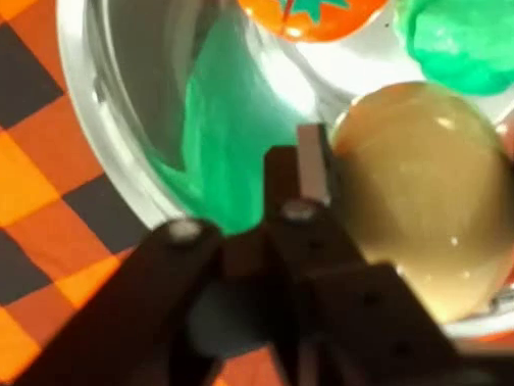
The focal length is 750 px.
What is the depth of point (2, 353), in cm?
41.6
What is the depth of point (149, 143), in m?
0.251
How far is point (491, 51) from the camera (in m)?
0.220
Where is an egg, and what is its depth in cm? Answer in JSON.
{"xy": [429, 194], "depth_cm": 15.0}
